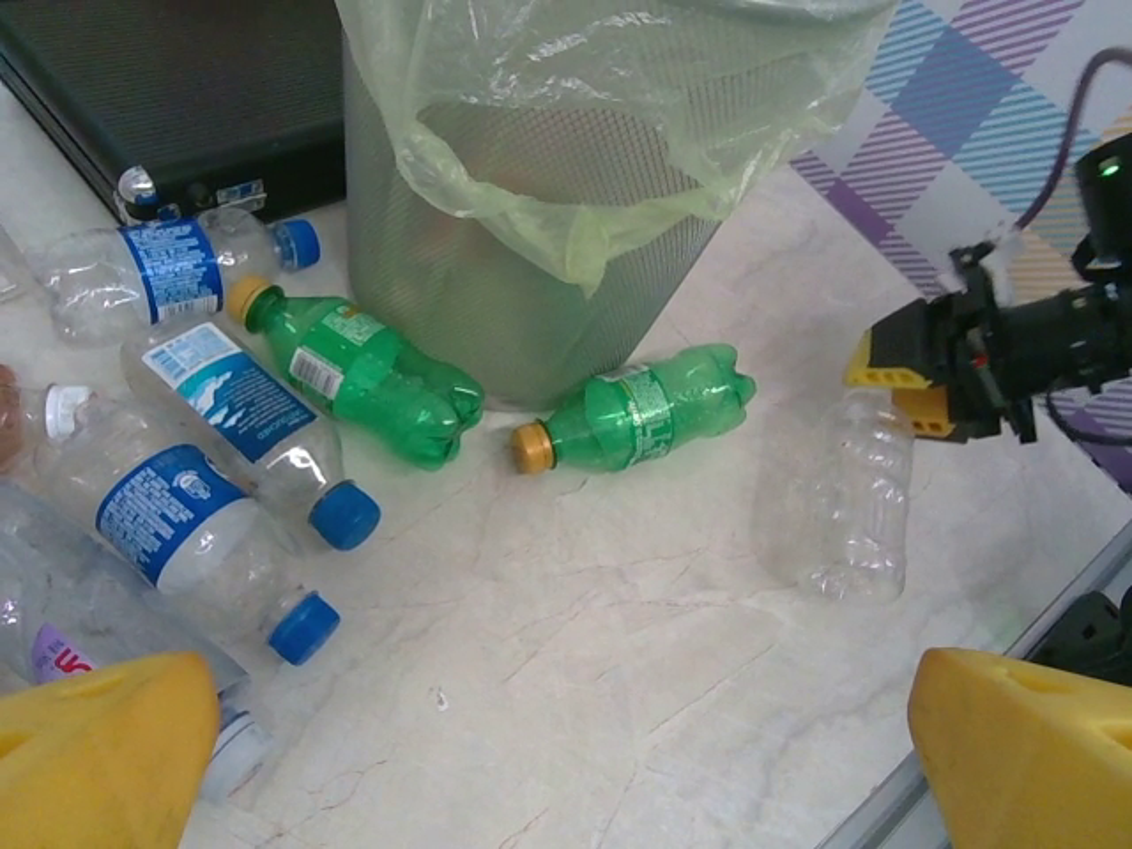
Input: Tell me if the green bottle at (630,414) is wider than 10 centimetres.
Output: no
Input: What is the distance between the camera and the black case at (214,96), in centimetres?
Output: approximately 45.2 centimetres
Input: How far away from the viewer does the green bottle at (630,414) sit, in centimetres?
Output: approximately 41.5 centimetres
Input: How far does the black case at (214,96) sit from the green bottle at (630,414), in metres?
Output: approximately 0.343 metres
